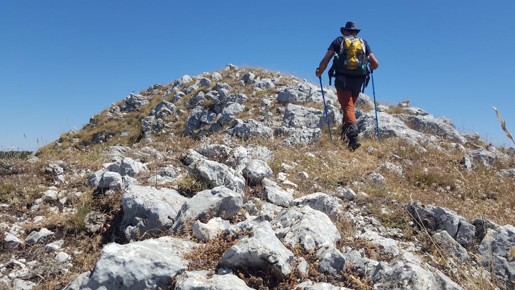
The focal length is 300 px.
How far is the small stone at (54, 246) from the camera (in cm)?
361.7
